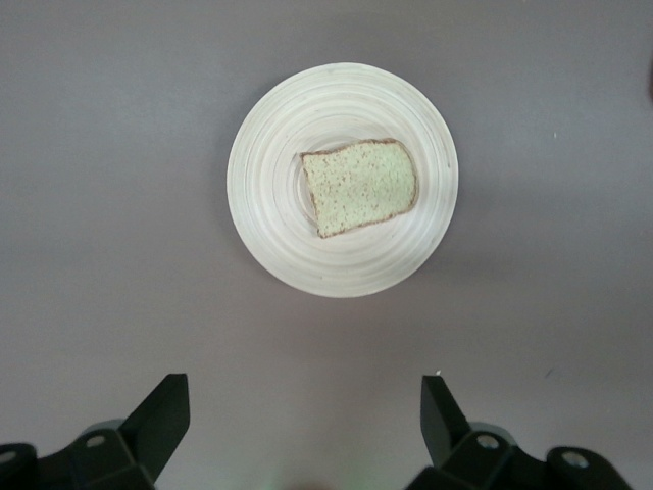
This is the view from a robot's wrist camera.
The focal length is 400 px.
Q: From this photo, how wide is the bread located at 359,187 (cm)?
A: 14.2 centimeters
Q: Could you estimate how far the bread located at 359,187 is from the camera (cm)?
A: 52.7 centimeters
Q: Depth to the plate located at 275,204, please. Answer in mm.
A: 539 millimeters
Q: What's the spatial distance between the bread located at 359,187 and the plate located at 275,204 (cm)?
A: 11.6 centimeters
